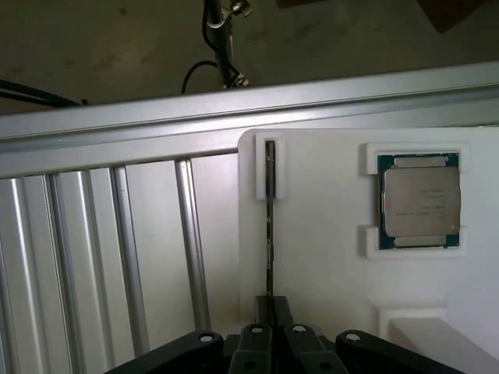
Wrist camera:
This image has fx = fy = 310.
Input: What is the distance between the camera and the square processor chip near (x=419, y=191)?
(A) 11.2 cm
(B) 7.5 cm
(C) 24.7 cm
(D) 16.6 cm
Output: D
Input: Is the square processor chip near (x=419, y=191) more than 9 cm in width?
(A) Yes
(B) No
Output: B
